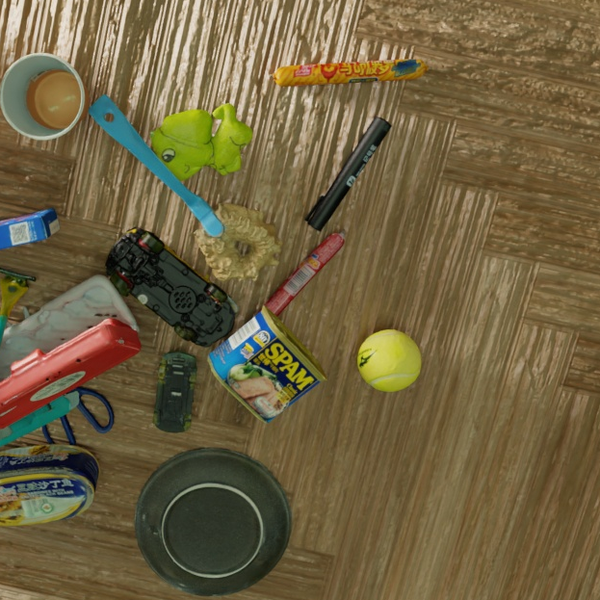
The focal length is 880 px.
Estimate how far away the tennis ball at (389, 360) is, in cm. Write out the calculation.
Edge pixels: (356, 360), (422, 360)
Real size ≈ 6.9 cm
Size in pixels = 422 - 356 = 66 px
Distance = focal length * real size / size in pixels = 880 * 6.9 / 66 = 92.0 cm
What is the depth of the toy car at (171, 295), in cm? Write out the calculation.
Edge pixels: (113, 244), (227, 336)
Real size ≈ 15.5 cm
Size in pixels = sqrt((227 - 113)^2 + (336 - 244)^2) = 146 px
Distance = focal length * real size / size in pixels = 880 * 15.5 / 146 = 93.4 cm
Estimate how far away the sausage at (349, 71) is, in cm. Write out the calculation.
Edge pixels: (272, 76), (427, 68)
Real size ≈ 15.8 cm
Size in pixels = sqrt((427 - 272)^2 + (76 - 68)^2) = 155 px
Distance = focal length * real size / size in pixels = 880 * 15.8 / 155 = 89.7 cm
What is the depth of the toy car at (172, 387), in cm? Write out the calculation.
Edge pixels: (179, 351), (170, 432)
Real size ≈ 8.9 cm
Size in pixels = sqrt((179 - 170)^2 + (432 - 351)^2) = 81 px
Distance = focal length * real size / size in pixels = 880 * 8.9 / 81 = 96.7 cm
